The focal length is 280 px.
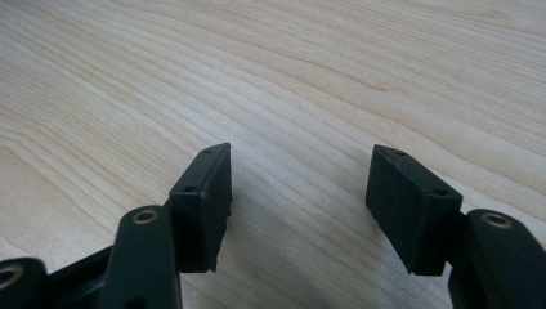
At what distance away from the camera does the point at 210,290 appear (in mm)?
92

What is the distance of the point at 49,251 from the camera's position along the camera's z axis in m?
0.098

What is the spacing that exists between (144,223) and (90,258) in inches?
0.63

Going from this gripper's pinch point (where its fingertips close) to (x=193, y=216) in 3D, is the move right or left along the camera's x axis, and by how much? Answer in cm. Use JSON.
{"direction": "left", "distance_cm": 2.7}

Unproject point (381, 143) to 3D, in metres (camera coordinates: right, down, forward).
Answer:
(0.047, -0.005, 0.120)

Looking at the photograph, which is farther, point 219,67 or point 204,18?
point 204,18

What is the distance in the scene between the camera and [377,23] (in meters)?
0.161

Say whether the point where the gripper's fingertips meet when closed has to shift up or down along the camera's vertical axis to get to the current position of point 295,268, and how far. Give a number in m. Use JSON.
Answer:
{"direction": "down", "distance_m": 0.032}

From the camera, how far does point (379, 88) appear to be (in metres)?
0.136

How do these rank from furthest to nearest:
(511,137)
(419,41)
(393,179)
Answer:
(419,41), (511,137), (393,179)

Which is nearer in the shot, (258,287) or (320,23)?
(258,287)

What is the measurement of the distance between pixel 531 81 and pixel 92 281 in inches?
7.71

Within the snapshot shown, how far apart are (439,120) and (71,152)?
0.162 m

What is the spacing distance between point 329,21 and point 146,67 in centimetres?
10.5

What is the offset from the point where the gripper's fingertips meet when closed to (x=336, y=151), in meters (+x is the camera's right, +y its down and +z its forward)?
(0.018, -0.008, 0.006)

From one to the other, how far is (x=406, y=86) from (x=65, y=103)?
0.540ft

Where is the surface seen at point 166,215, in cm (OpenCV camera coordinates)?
(-2.4, 1.4, 6.4)

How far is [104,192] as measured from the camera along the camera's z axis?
0.358ft

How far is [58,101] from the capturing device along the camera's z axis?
133 millimetres

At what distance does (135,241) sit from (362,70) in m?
0.129

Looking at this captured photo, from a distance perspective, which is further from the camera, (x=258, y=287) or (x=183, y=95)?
(x=183, y=95)

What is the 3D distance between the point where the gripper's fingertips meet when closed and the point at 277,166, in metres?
0.007

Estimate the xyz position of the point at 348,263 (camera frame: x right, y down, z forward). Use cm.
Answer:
(2.6, 3.7, 9.6)

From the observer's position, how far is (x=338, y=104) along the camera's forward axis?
0.131 metres

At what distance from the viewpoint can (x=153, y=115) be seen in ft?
0.420

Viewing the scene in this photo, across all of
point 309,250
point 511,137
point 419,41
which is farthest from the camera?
point 419,41

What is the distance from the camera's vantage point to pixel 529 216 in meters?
0.104
